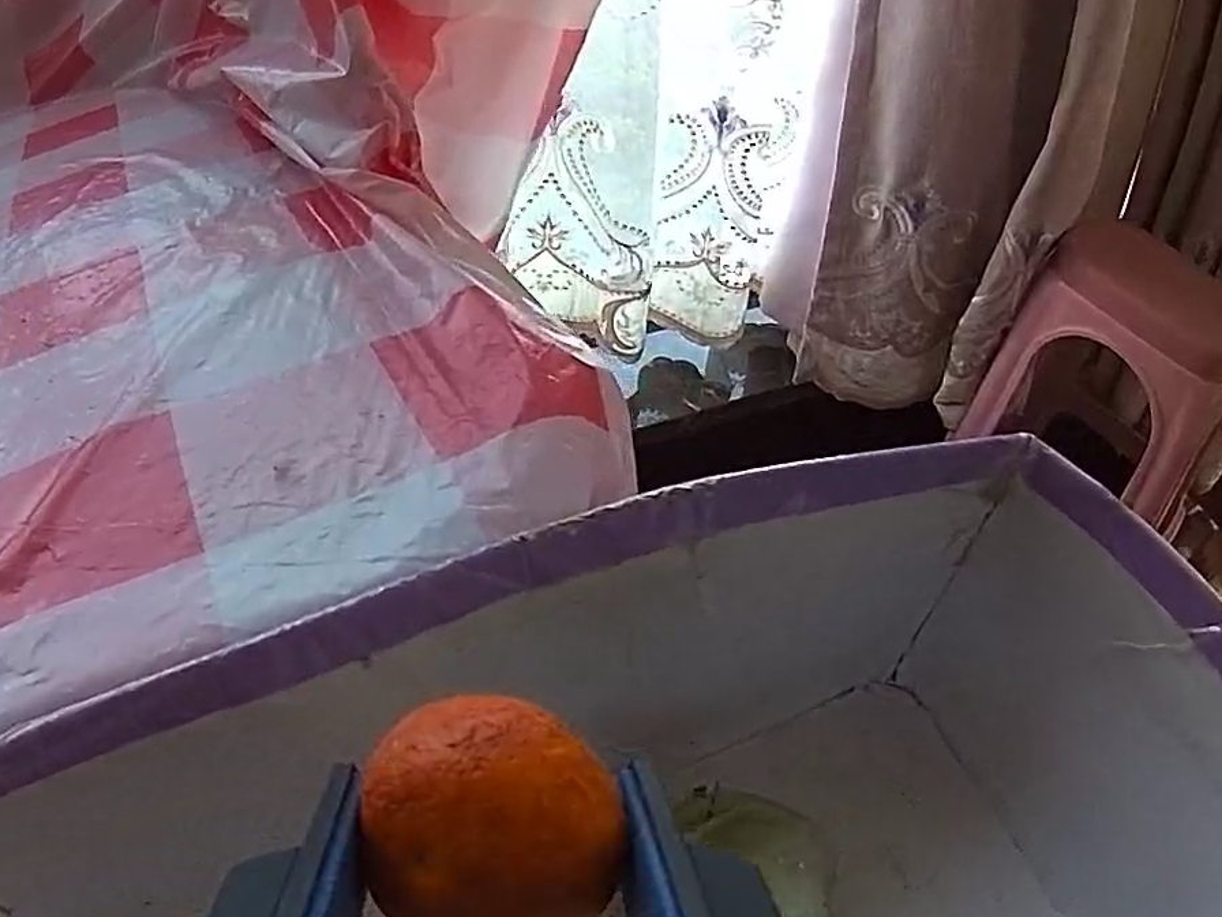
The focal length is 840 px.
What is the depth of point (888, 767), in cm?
25.5
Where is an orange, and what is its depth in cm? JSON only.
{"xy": [497, 839], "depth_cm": 9.8}
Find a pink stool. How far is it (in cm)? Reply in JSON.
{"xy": [1110, 285], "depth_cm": 71.6}
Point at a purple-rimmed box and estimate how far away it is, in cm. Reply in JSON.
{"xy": [1042, 759], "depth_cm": 21.9}
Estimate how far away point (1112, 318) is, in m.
0.719
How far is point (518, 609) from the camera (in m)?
0.180
